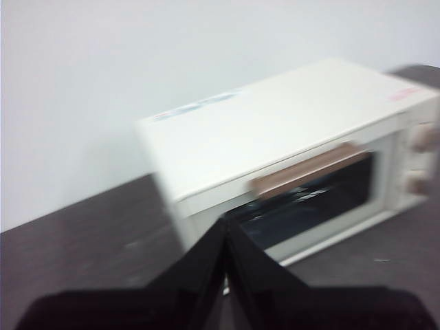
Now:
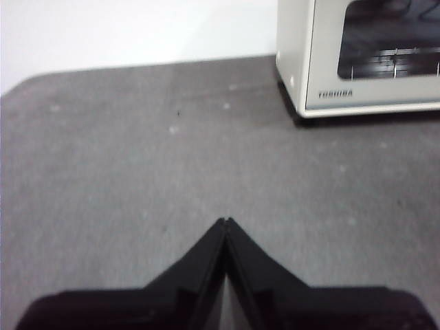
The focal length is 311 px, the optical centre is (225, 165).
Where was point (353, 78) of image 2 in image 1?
hidden
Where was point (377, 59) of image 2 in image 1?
hidden
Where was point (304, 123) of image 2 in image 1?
hidden
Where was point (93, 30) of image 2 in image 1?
out of view
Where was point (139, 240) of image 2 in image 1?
out of view
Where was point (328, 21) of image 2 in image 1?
hidden
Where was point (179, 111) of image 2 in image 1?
hidden
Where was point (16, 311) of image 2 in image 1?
out of view
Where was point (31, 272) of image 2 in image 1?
out of view
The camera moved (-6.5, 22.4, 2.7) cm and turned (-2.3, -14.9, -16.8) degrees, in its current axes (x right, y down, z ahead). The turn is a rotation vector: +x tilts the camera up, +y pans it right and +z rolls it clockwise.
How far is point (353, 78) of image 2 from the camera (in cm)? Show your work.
Same point in image 1: hidden, so can't triangulate
Depth by eye ≈ 36.2 cm
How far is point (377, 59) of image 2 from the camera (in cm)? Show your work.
Same point in image 1: hidden, so can't triangulate
Depth by eye ≈ 35.0 cm
